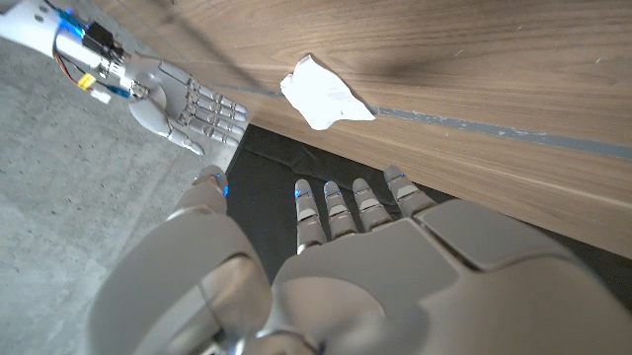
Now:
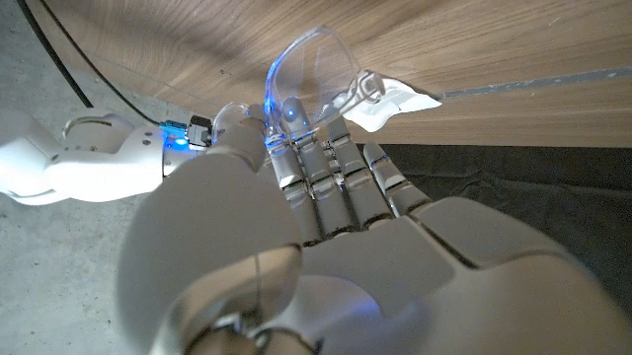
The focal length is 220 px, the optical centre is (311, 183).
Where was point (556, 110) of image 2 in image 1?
[464, 159]
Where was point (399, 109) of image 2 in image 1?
[341, 113]
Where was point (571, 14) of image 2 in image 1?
[470, 49]
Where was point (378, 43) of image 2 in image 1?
[318, 21]
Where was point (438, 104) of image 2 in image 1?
[372, 118]
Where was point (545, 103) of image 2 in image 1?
[456, 147]
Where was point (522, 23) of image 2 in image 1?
[435, 44]
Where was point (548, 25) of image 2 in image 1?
[454, 55]
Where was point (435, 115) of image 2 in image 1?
[373, 133]
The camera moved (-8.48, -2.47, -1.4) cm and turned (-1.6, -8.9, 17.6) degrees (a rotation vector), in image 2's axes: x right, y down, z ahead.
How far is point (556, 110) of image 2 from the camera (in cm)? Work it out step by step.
Match in image 1: (464, 159)
Lens distortion: small, but non-square pixels can throw off triangulation
Estimated depth ≈ 30.6 cm
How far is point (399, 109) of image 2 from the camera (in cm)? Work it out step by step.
Match in image 1: (341, 113)
Lens distortion: small, but non-square pixels can throw off triangulation
Estimated depth ≈ 38.9 cm
